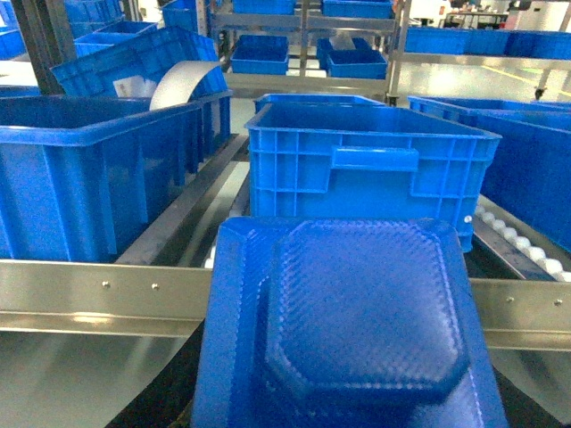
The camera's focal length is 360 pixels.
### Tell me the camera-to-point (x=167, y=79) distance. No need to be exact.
76cm

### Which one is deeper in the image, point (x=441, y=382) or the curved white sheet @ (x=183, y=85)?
the curved white sheet @ (x=183, y=85)

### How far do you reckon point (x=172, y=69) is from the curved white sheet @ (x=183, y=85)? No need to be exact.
7cm

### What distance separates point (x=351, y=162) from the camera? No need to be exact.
42cm

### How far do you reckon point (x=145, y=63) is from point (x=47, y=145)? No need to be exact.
54cm

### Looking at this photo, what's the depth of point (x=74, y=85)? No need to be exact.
81cm

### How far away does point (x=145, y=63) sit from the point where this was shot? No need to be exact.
80cm

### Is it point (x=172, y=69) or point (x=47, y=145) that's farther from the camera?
point (x=172, y=69)

